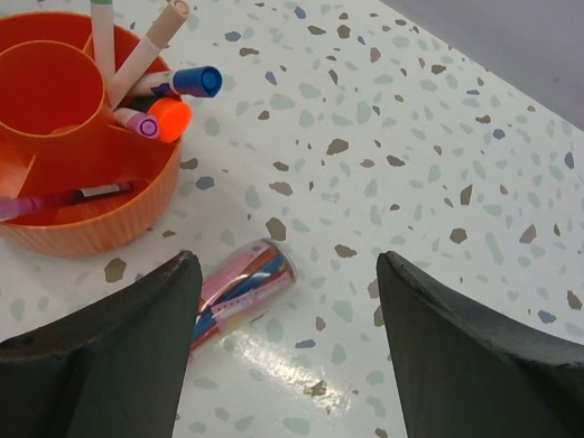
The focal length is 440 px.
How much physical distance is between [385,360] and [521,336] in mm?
297

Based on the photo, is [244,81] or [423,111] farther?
[423,111]

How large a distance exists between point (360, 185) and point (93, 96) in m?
0.234

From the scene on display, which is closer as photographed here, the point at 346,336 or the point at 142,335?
the point at 142,335

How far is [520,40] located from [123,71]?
0.431 meters

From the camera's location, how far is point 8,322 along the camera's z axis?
30.2 cm

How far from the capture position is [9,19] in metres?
0.271

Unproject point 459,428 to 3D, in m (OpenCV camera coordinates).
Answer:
(0.030, 0.038, 0.080)

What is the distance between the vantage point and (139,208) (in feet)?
0.880

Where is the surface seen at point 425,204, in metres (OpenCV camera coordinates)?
(0.125, -0.014, 0.415)

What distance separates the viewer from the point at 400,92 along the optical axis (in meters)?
0.452

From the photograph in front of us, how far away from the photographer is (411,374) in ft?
0.362

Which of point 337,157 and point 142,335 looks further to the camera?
point 337,157

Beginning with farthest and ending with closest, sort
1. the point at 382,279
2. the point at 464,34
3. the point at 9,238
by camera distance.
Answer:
the point at 464,34
the point at 9,238
the point at 382,279

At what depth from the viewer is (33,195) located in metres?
0.243

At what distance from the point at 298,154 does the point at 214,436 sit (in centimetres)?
23.7

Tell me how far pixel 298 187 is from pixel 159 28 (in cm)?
18.2

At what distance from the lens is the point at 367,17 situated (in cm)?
47.4

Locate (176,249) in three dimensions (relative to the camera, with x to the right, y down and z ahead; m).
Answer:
(-0.090, 0.023, 0.346)

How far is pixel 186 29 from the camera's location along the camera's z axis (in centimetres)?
41.2

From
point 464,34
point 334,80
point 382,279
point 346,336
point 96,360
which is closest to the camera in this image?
point 96,360

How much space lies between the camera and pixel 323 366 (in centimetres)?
34.5

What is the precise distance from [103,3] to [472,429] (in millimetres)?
290
